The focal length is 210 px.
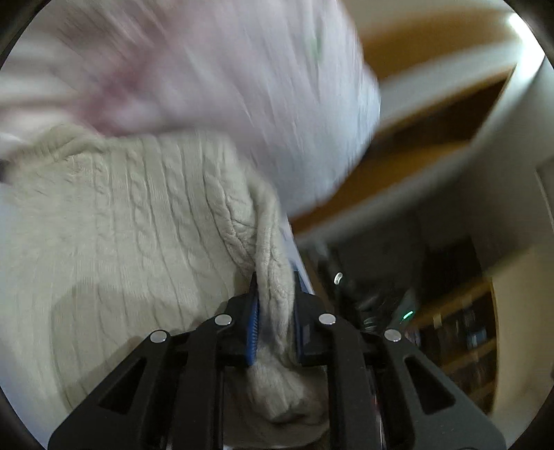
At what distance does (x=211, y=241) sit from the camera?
113 mm

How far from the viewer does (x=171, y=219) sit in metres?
0.113

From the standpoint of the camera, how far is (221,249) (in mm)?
113

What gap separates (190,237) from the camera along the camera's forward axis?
112 millimetres

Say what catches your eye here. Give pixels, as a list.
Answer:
- cream cable-knit sweater [132,215]

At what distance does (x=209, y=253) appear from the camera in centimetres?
11.1

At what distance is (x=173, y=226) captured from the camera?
0.369 feet

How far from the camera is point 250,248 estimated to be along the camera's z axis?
10.8 centimetres

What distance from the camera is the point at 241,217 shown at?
0.110 m
